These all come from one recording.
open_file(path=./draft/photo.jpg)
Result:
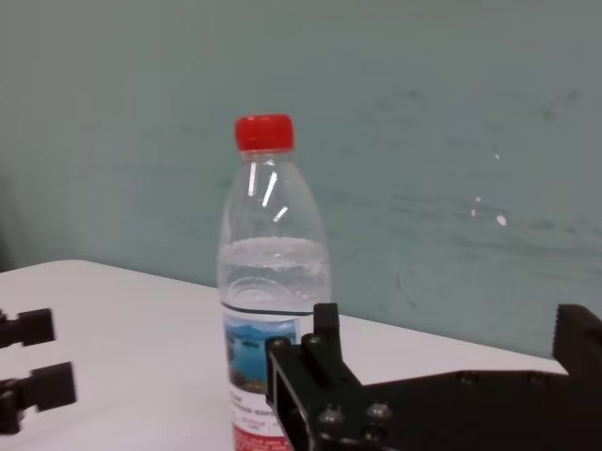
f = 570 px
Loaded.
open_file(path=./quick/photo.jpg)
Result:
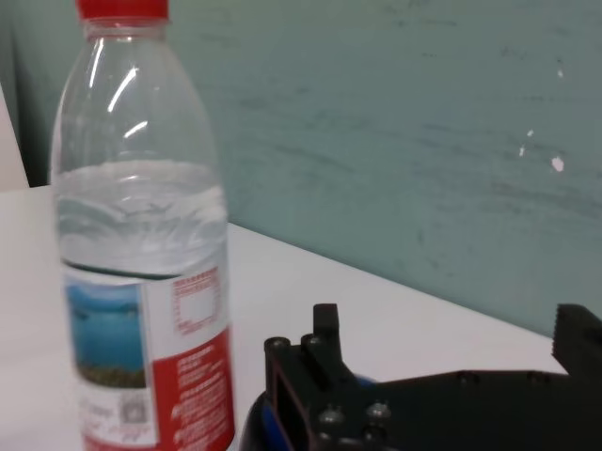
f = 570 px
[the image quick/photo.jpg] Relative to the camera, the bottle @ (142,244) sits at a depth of 19.9 cm.
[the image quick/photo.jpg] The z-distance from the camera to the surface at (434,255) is 47.6 cm.
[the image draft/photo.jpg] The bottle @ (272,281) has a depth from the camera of 29.4 cm.
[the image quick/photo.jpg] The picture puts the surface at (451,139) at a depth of 43.9 cm.
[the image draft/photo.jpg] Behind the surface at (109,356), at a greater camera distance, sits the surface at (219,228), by 18.4 cm.
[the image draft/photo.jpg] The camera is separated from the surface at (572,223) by 49.0 cm.
